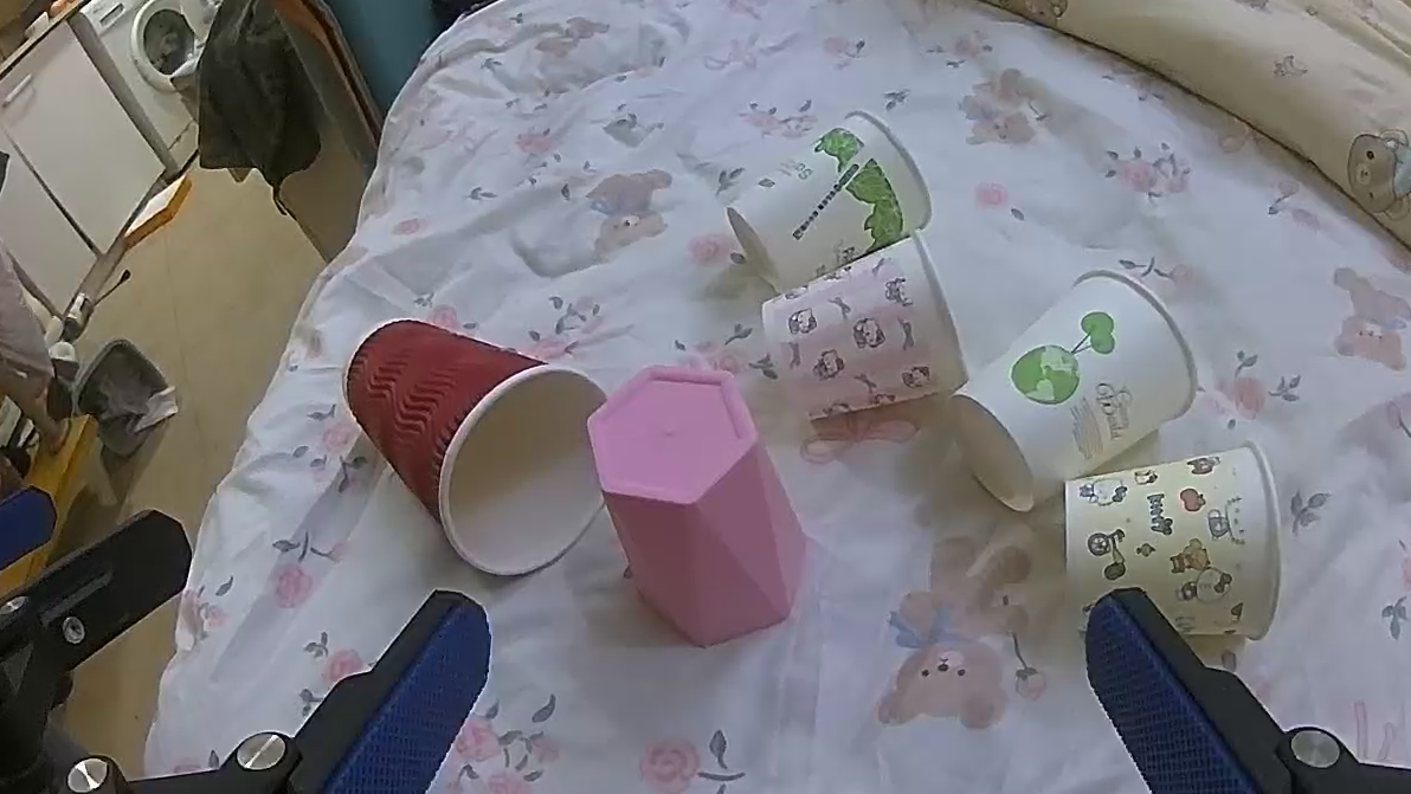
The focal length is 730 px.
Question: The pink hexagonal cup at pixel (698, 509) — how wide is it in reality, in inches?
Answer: Close to 2.1 in.

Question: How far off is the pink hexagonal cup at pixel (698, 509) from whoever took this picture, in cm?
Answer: The pink hexagonal cup at pixel (698, 509) sits about 19.8 cm away.

